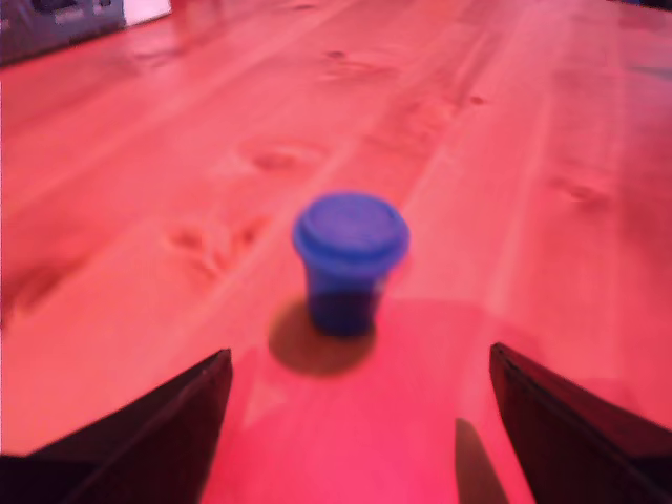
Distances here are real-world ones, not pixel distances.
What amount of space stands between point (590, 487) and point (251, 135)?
0.722 feet

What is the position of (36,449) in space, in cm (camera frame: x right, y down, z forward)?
(-8.1, 5.2, 12.6)

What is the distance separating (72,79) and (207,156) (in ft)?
0.390

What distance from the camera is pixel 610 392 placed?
15.4cm

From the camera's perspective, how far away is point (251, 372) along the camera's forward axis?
149 mm

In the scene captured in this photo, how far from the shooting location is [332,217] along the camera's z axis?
0.463 feet

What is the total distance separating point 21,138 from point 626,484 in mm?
274

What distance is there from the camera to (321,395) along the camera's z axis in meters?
0.145

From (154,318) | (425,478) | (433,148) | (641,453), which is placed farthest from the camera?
(433,148)

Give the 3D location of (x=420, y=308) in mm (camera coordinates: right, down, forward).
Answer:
(30, 19, 173)

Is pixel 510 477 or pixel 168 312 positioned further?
pixel 168 312

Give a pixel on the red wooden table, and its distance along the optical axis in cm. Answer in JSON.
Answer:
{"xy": [504, 158], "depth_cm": 25.7}

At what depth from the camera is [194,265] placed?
18.0 cm

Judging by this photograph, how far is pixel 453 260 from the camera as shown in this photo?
0.194 meters

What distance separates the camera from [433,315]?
0.171 metres

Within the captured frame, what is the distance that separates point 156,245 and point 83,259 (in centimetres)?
2.6

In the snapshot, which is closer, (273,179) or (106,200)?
(106,200)

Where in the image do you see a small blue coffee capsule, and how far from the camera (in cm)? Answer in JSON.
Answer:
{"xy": [349, 253], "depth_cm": 13.1}

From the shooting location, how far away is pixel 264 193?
21.7 centimetres
